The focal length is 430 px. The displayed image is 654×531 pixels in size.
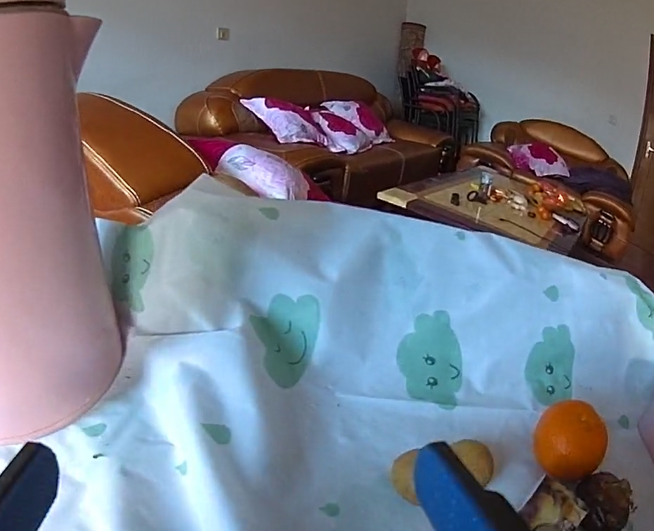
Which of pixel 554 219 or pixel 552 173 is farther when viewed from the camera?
pixel 552 173

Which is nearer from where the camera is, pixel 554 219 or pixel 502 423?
pixel 502 423

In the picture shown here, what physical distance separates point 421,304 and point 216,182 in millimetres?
167

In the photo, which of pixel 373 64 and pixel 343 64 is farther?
pixel 373 64

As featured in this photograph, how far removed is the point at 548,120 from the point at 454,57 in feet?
3.749

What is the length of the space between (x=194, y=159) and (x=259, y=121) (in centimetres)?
137.7

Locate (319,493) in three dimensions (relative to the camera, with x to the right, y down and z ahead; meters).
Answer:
(0.000, 0.101, 0.173)

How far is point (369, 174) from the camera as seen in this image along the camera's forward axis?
244.6cm

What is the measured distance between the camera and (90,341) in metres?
0.198

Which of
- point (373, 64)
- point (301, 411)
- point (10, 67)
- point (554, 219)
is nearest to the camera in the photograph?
point (10, 67)

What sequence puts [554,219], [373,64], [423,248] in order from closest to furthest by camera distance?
[423,248] < [554,219] < [373,64]

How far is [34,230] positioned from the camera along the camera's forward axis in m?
0.154

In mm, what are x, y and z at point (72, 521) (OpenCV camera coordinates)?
(-100, 104, 129)

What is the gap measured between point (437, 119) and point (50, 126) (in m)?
4.062

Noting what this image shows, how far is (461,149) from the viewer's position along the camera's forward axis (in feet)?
12.529

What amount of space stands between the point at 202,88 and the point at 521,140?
2.766 metres

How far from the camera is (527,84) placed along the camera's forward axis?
3.683m

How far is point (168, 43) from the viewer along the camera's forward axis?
2187mm

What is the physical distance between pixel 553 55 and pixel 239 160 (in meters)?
3.773

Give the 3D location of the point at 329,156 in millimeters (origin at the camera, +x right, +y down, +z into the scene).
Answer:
(25, -562, 2191)

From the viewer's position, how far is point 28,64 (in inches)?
5.09

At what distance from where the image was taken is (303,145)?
219.4 cm

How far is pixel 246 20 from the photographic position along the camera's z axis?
2.565 m
